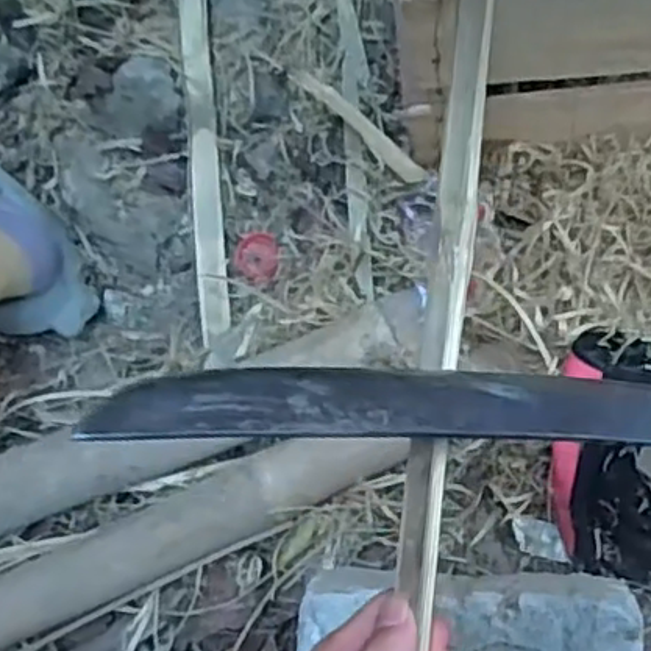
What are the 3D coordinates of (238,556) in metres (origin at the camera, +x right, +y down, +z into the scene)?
(-0.060, 0.160, 0.622)

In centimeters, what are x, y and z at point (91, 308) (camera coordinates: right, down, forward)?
(-16.8, -0.9, 70.0)

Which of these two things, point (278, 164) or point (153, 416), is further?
point (278, 164)

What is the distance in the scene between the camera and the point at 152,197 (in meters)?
0.709

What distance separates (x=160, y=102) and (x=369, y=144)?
0.513ft

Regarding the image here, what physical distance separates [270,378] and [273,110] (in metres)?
0.379

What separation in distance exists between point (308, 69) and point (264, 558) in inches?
13.81

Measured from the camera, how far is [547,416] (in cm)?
35.7

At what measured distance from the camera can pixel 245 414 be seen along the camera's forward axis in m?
0.343

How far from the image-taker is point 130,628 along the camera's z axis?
607 millimetres

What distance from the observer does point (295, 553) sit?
23.87 inches

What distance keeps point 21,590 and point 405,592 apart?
352 mm

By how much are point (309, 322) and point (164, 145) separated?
7.06 inches

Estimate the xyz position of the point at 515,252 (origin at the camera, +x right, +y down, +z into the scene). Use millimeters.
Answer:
(128, -48, 608)

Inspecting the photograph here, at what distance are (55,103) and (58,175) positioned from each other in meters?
0.052

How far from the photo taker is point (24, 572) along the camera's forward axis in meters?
0.612

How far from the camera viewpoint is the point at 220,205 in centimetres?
69.5

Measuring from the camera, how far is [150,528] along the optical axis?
60.1 cm

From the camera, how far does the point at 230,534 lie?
59.0 cm
